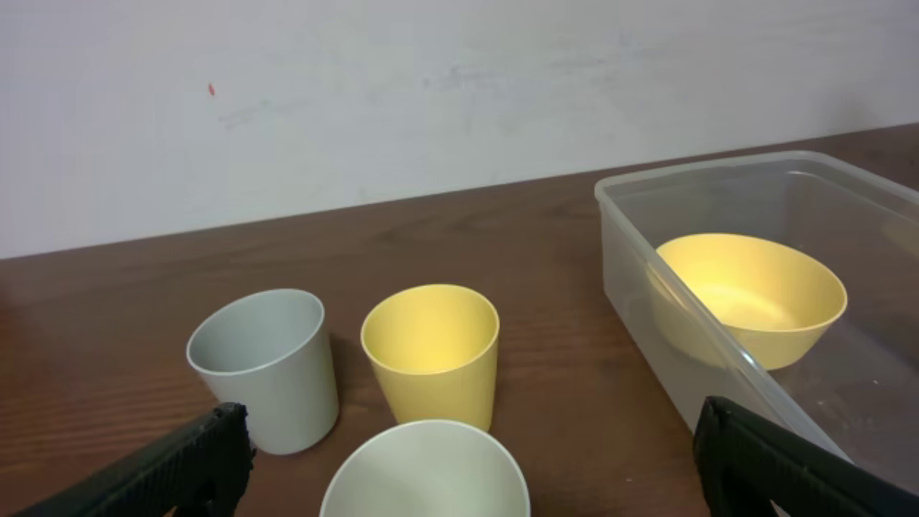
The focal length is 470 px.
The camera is 251 millimeters above the work surface.
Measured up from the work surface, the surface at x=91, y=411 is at 0 millimeters.
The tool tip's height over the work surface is 171 millimeters.
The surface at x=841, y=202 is 81 millimeters above the work surface.
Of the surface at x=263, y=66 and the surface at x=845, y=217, the surface at x=263, y=66 is higher.
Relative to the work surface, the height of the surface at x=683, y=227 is 50 millimeters.
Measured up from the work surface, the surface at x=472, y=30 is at 186 millimeters.
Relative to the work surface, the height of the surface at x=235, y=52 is 195 millimeters.
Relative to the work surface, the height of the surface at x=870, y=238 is 67 millimeters.
